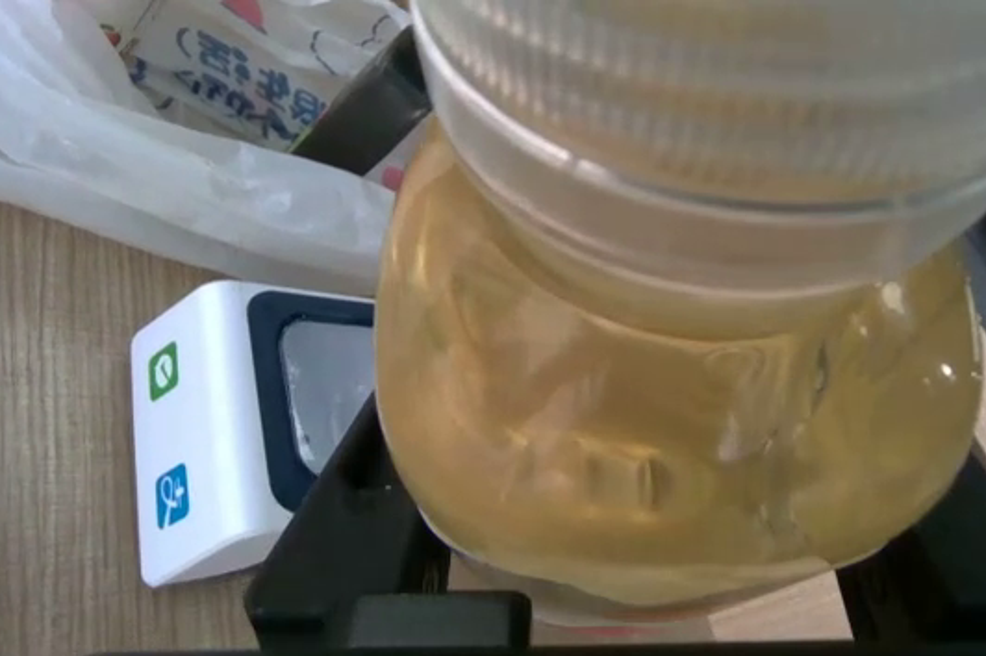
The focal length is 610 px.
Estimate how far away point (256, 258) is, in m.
0.26
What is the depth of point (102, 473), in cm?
20.7
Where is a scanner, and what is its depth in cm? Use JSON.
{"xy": [238, 445], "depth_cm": 19.4}
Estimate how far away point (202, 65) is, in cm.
32.2
